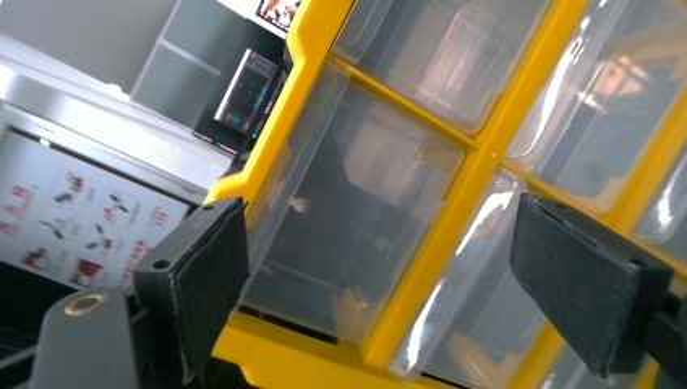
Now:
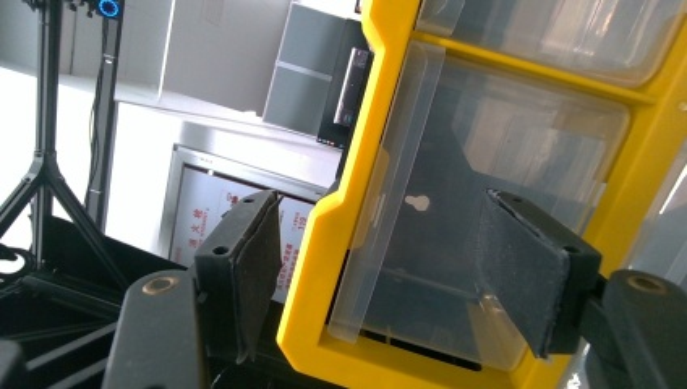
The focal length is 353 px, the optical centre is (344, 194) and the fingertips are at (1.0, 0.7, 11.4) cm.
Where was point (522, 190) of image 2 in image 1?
[386, 206]
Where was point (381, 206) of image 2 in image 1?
[278, 193]
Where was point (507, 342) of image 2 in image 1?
[360, 323]
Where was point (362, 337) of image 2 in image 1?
[240, 313]
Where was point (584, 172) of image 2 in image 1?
[430, 195]
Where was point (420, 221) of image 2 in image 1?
[298, 221]
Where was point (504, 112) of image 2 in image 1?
[381, 136]
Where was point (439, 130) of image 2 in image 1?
[329, 141]
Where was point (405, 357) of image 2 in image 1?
[276, 330]
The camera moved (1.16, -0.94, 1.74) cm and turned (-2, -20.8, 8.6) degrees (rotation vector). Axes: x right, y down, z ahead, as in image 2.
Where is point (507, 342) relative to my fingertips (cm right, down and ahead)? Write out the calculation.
Match in image 1: (360, 323)
Lens distortion: small
With the camera's turn undone = (360, 323) rotated by (2, 20.8, -8.6) degrees = (516, 307)
Shift in y = 307 - 342 = -35 px
Pixels from centre = 307 - 194 = 113 px
Depth = (focal length * move down - pixels from centre * move ahead) / shift = (353 * (-0.94) - 113 * 1.74) / (-35) = (-331.82 - 196.62) / (-35) = -528.44 / (-35) = 15.1 cm
Right of the camera = (x - centre x) * depth / focal length = (507 - 344) * 15.1 / 353 = 7.0 cm
Down from the camera = (y - centre y) * depth / focal length = (342 - 194) * 15.1 / 353 = 6.3 cm
Offset = (right, down, depth) - fingertips = (7.0, 6.3, 15.1) - (1.0, 0.7, 11.4) = (6.0, 5.6, 3.7) cm
Between the fingers? no
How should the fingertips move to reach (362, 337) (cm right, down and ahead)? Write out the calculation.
Match in image 1: (240, 313)
Lens distortion: small
With the camera's turn undone = (240, 313) rotated by (2, 20.8, -8.6) degrees = (388, 300)
Shift in y = 300 - 337 = -37 px
Pixels from centre = 300 - 194 = 106 px
Depth = (focal length * move down - pixels from centre * move ahead) / shift = (353 * (-0.94) - 106 * 1.74) / (-37) = (-331.82 - 184.44) / (-37) = -516.26 / (-37) = 14.0 cm
Right of the camera = (x - centre x) * depth / focal length = (362 - 344) * 14.0 / 353 = 0.7 cm
Down from the camera = (y - centre y) * depth / focal length = (337 - 194) * 14.0 / 353 = 5.7 cm
Offset = (right, down, depth) - fingertips = (0.7, 5.7, 14.0) - (1.0, 0.7, 11.4) = (-0.3, 5.0, 2.6) cm
Between the fingers? no
